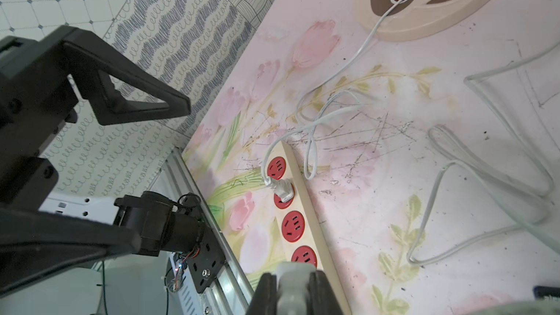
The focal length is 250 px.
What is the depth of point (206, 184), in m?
0.540
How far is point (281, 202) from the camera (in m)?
0.351
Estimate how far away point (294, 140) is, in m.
0.424
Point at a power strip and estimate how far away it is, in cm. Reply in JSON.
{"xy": [297, 219], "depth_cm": 32.2}
